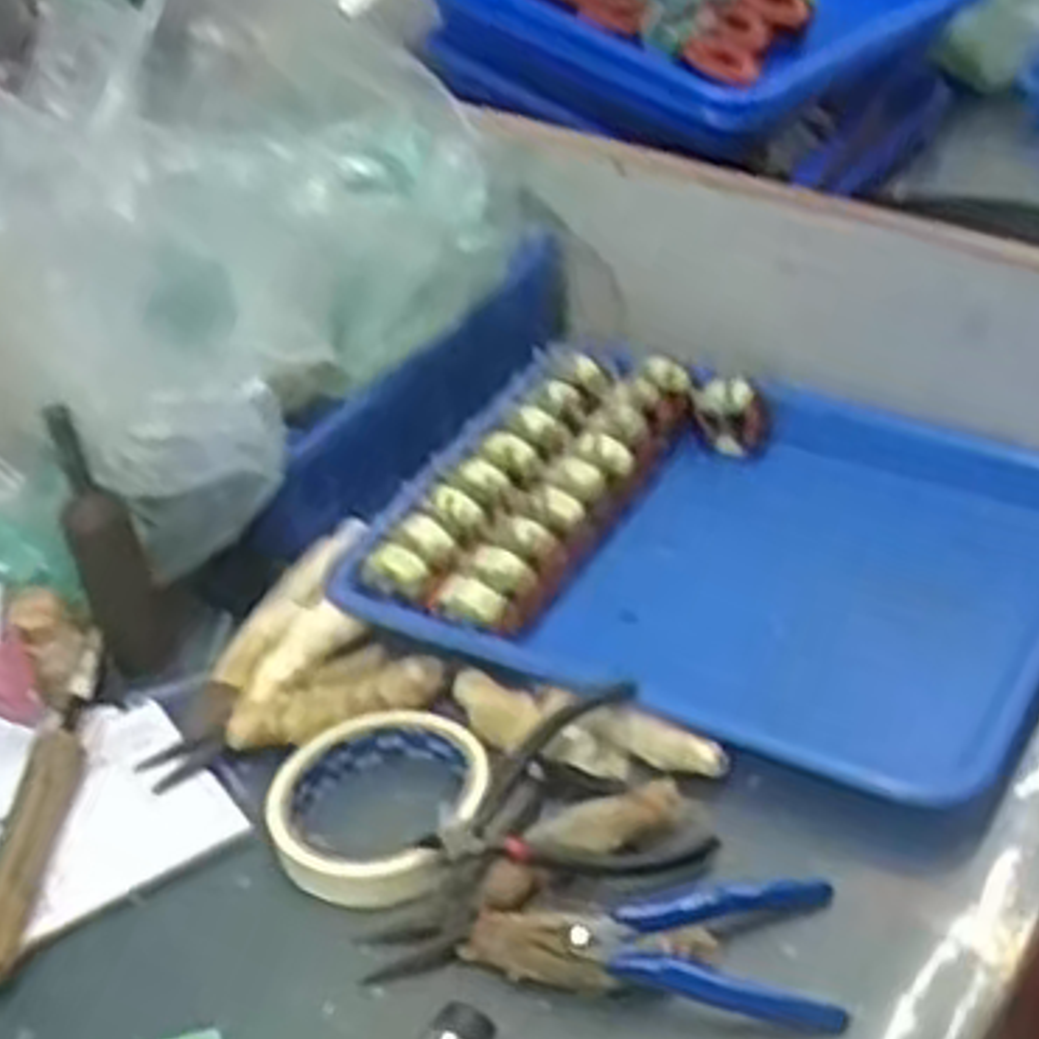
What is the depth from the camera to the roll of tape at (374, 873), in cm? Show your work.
Edges: (265, 795), (487, 795)
Real size across the view ≈ 9.5 cm
Apparent size = 487 - 265 = 222 px
Focal length ≈ 1570 px
Distance from the camera = focal length · real size / apparent size = 1570 · 9.5 / 222 = 67.2 cm
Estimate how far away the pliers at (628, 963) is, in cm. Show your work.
Edges: (457, 948), (848, 1024)
Real size across the view ≈ 15.5 cm
Apparent size = √((848 - 457)² + (1024 - 948)²) = 398 px
Distance from the camera = focal length · real size / apparent size = 1570 · 15.5 / 398 = 61.1 cm
